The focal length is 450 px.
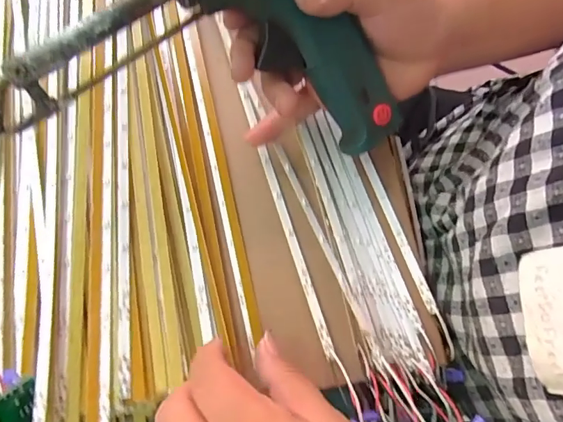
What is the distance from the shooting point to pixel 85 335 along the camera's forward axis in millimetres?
237

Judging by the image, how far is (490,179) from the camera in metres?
0.23

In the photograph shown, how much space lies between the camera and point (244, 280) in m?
0.28

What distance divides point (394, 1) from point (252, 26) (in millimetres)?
74

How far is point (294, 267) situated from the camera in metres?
0.28

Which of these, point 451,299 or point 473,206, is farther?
point 451,299

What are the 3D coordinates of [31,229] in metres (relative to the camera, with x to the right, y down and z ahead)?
(-0.145, 0.010, 0.256)

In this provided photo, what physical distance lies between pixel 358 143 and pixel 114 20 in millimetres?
145

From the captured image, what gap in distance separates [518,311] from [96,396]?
8.24 inches

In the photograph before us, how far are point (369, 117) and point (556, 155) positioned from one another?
0.10 meters

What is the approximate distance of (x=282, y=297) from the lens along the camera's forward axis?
0.894ft

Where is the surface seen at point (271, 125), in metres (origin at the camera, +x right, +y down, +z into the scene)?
(-0.007, -0.054, 0.279)

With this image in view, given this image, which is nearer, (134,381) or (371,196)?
(134,381)

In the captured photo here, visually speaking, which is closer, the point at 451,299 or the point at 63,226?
the point at 63,226

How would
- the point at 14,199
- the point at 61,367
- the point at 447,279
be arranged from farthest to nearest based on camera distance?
the point at 447,279, the point at 14,199, the point at 61,367

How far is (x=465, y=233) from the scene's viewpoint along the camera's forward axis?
24.4cm

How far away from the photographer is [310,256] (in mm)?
276

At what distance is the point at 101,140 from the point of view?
0.27 meters

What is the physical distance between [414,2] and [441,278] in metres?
0.17

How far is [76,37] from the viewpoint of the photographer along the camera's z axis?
19.1 centimetres

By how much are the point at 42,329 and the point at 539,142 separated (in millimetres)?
259

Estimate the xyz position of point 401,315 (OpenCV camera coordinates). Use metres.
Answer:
(0.071, 0.062, 0.273)

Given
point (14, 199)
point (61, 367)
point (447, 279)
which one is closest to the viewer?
point (61, 367)
